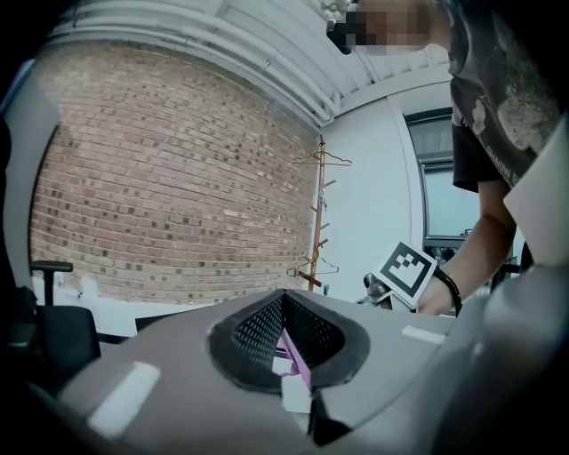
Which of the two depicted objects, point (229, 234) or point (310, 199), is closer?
point (229, 234)

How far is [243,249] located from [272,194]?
561 millimetres

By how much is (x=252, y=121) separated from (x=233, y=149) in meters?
0.391

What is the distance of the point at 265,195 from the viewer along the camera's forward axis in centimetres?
117.5

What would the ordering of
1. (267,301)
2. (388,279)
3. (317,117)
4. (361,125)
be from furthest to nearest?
1. (317,117)
2. (361,125)
3. (388,279)
4. (267,301)

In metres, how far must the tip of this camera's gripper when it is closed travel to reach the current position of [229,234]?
0.968

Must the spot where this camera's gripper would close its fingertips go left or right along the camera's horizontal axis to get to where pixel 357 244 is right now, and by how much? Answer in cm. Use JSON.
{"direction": "right", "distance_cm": 67.4}

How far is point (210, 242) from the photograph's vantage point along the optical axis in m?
0.886

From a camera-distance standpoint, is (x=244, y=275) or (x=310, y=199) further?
(x=310, y=199)

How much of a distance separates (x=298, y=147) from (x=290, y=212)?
0.798m

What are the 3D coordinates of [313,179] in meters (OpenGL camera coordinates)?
(0.361, 0.586, -1.612)

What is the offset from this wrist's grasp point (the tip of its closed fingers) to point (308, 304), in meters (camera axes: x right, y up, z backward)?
(0.008, 0.000, 0.026)

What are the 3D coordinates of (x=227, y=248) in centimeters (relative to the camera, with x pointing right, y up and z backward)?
(-43.5, -17.2, -96.7)

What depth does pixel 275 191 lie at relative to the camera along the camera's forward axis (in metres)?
1.244

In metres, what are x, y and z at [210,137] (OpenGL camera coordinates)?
(-0.563, 0.673, -0.836)

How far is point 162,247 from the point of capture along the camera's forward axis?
67.8 cm

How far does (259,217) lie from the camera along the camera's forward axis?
1.143 metres

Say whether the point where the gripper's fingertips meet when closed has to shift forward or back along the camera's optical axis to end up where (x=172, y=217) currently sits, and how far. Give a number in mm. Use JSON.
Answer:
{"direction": "forward", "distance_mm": 612}

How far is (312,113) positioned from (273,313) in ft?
6.368

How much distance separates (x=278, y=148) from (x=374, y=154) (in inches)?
38.30

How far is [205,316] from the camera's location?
0.203ft

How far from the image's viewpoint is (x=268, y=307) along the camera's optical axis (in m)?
0.085

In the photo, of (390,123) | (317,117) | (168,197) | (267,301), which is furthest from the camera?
(317,117)

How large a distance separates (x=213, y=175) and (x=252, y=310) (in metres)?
1.039

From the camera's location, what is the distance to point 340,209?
1.357 metres

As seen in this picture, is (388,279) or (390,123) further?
(390,123)

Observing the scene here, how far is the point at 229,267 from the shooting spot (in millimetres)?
976
